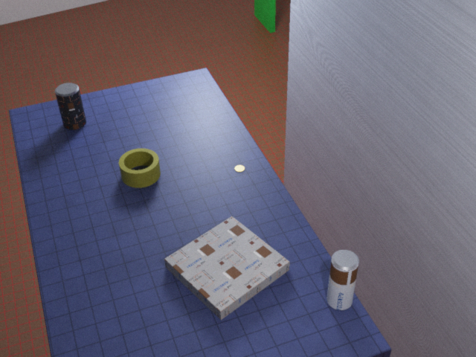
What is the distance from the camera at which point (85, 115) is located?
1777 mm

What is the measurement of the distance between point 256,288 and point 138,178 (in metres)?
0.449

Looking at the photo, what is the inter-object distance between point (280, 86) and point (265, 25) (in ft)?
2.188

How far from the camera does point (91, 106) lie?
185.5 centimetres

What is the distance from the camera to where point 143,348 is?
3.996 feet

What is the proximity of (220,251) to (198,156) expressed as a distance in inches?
14.88

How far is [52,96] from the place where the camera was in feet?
10.923

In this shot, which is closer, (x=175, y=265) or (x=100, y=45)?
(x=175, y=265)

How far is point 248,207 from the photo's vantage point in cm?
151.2

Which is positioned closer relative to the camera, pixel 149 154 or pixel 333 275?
pixel 333 275

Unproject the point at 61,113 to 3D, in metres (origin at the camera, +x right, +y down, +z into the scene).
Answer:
(-0.496, -0.183, 1.736)

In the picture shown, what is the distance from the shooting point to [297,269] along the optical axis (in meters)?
1.362

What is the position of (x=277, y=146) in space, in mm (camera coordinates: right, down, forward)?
(190, -151, 2960)

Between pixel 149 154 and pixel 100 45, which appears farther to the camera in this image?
pixel 100 45

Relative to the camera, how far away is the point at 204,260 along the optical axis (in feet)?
4.422

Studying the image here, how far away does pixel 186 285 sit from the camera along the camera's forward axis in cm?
132.7

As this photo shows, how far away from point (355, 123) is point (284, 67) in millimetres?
1801

